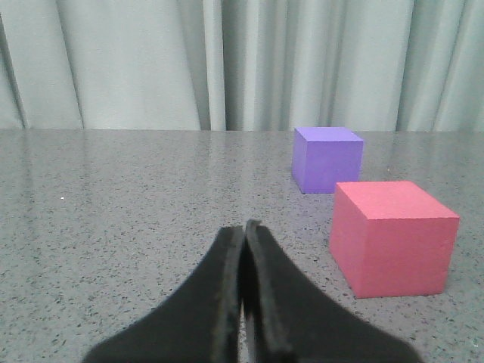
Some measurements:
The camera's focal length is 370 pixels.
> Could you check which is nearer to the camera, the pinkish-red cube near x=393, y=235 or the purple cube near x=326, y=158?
pinkish-red cube
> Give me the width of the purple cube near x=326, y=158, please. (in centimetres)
7.8
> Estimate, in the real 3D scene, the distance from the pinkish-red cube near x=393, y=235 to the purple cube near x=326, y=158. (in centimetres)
16.7
